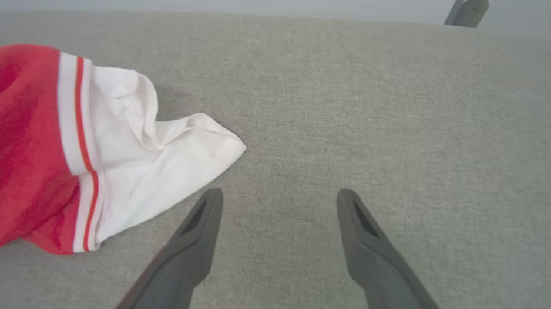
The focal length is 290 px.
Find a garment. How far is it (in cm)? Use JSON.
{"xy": [45, 162], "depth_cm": 17.7}
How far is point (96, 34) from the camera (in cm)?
31.3
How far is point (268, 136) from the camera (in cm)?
23.5
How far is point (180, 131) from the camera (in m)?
0.216
